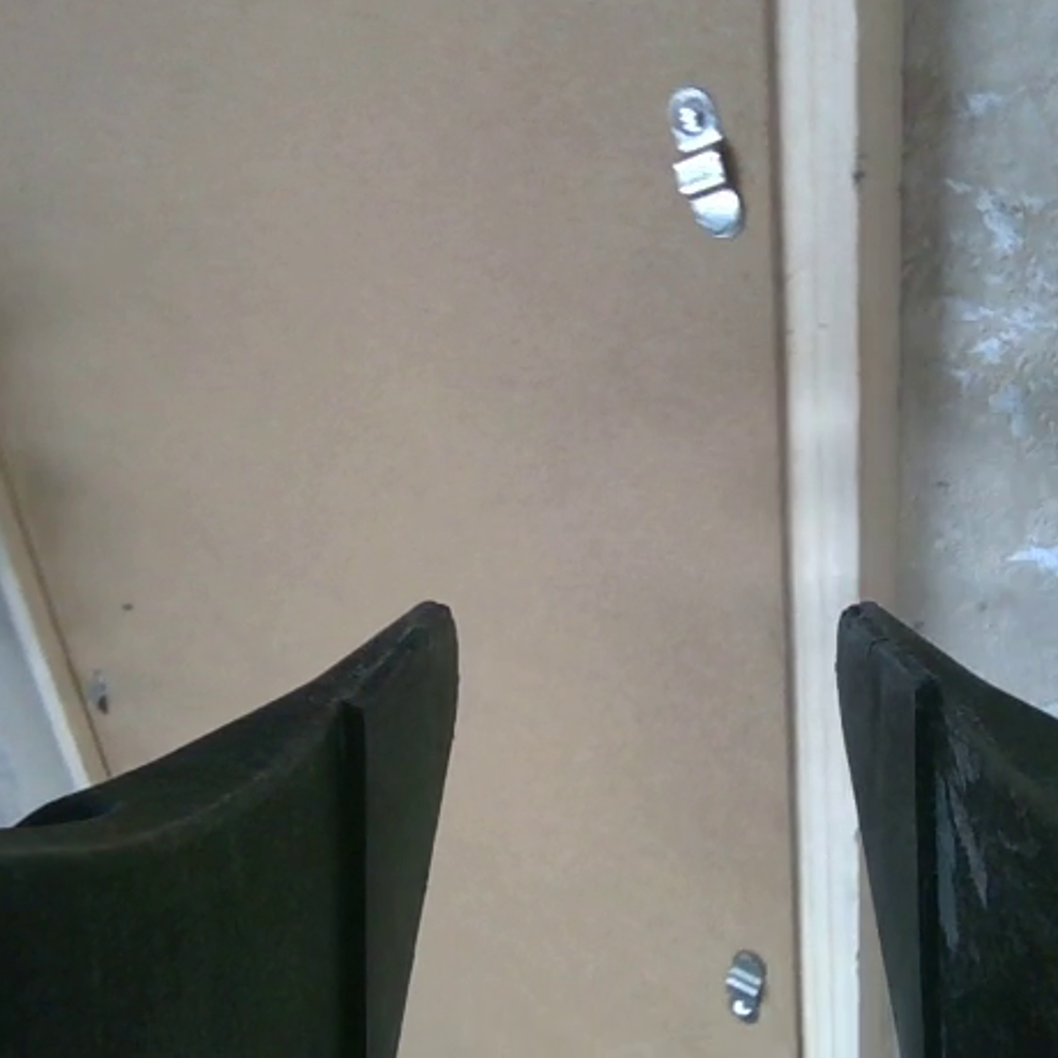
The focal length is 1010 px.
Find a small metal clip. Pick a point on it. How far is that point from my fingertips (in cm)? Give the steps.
Where the fingertips would meet: pixel (646, 624), depth ~ 15.0 cm
Small metal clip: pixel (701, 171), depth ~ 17.7 cm
Ahead = object depth - fingertip depth = 17.7 - 15.0 = 2.7 cm
Right of the fingertips ~ 1.0 cm
Down from the fingertips ~ -7.7 cm
Total distance = sqrt(ahead**2 + right**2 + down**2) = sqrt(2.7**2 + 1.0**2 + (-7.7)**2) = 8.2 cm
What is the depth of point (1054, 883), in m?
0.069
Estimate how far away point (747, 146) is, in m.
0.171
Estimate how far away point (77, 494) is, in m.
0.336
